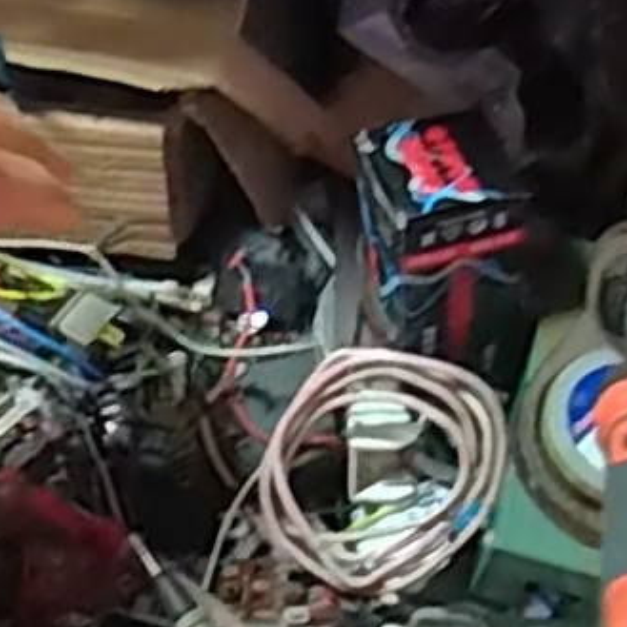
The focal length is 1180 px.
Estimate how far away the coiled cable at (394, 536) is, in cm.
45.2
